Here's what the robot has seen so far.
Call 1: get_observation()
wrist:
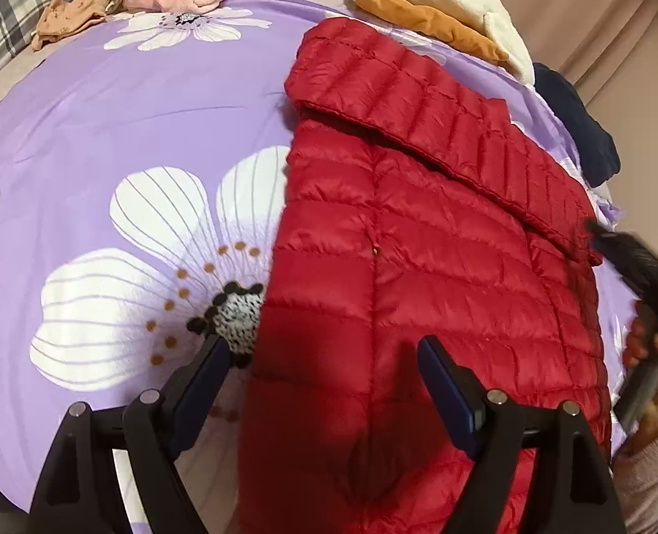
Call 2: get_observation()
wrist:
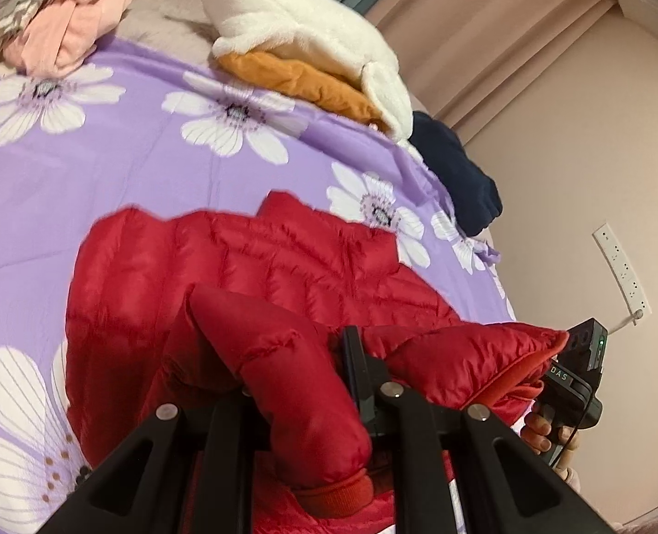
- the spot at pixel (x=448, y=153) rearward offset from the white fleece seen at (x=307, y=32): 254 millimetres
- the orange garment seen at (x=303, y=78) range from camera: 394 millimetres
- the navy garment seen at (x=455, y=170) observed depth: 604 millimetres
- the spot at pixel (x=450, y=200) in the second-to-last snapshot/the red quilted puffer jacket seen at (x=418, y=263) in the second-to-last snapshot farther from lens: the spot at pixel (x=450, y=200) in the second-to-last snapshot
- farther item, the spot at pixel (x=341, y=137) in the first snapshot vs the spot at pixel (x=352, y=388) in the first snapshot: the spot at pixel (x=341, y=137) in the first snapshot
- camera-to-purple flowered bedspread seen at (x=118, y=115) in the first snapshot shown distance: 165 millimetres
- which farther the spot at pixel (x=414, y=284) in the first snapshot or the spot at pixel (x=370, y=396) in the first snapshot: the spot at pixel (x=414, y=284) in the first snapshot
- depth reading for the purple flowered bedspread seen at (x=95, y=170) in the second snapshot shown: 204 millimetres
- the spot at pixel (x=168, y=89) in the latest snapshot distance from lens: 328 millimetres
